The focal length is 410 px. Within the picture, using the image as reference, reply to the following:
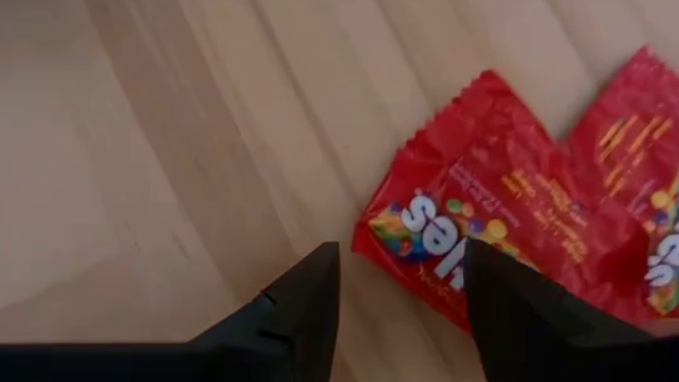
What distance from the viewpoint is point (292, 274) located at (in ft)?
0.28

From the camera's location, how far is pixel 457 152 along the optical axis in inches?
4.84

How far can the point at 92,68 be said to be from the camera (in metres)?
0.13

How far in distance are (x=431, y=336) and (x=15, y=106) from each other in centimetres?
14.7

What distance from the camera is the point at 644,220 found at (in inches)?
4.75

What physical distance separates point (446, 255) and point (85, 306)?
0.11 m

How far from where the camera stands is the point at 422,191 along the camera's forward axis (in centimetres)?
12.1

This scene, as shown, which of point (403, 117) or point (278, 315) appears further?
point (403, 117)

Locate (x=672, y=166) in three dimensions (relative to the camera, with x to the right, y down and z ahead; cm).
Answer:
(10.6, -0.8, 12.5)

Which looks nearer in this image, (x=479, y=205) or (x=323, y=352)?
(x=323, y=352)

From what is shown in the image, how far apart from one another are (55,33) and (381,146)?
111 mm

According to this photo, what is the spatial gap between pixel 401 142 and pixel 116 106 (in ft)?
0.30

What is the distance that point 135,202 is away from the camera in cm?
12.6

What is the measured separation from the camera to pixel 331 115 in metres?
0.13

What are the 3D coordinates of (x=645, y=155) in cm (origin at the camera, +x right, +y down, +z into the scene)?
(9.8, -1.1, 12.5)

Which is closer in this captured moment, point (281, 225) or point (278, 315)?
point (278, 315)

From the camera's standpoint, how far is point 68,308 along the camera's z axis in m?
0.12
